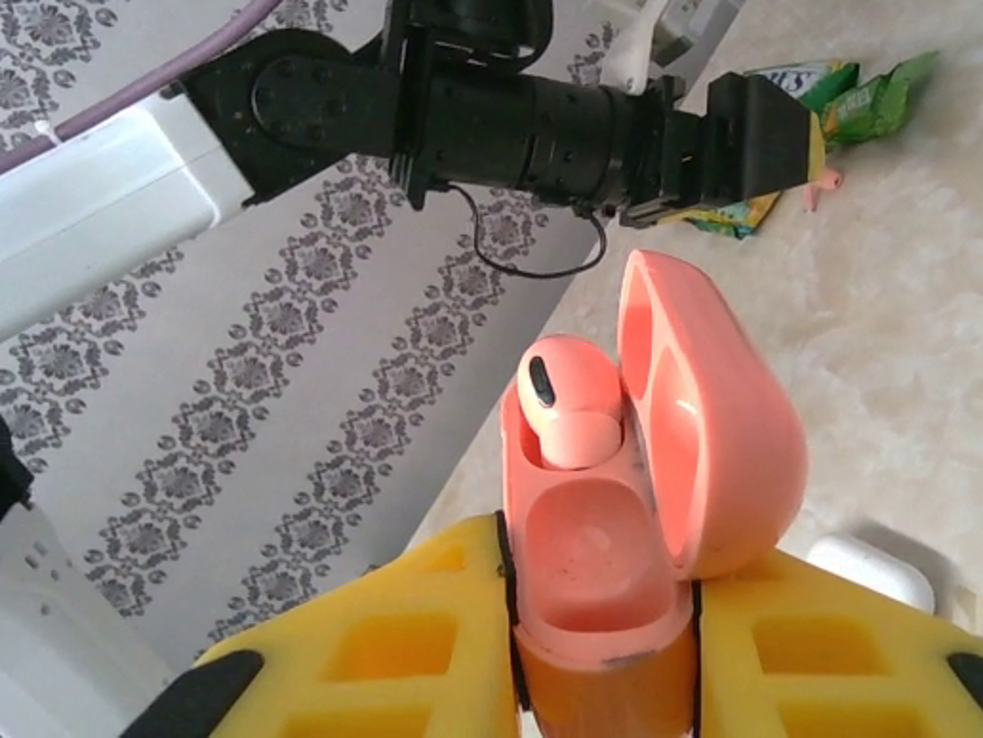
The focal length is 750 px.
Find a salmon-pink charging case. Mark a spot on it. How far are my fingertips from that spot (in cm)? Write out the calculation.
Where the fingertips would meet: at (611, 571), depth ≈ 9.3 cm
Salmon-pink charging case: at (702, 489), depth ≈ 7.4 cm
Ahead = object depth - fingertip depth = 7.4 - 9.3 = -1.9 cm
Right of the fingertips ≈ 0.9 cm
Down from the fingertips ≈ -1.6 cm
Distance = √(ahead² + right² + down²) = √((-1.9)² + 0.9² + (-1.6)²) = 2.6 cm
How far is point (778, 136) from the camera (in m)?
0.355
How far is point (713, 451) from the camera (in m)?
0.073
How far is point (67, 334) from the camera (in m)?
0.628
